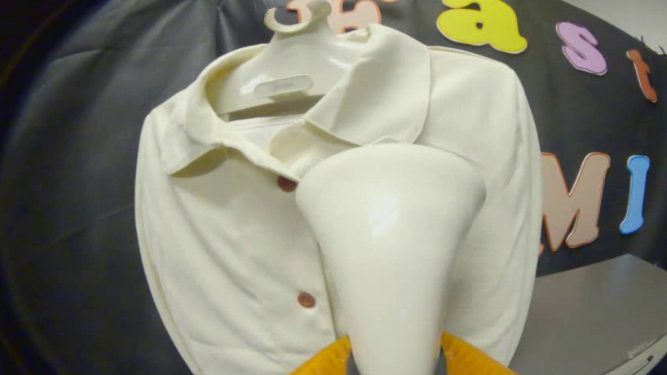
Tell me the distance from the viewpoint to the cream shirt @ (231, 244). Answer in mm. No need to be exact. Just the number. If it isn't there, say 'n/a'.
197
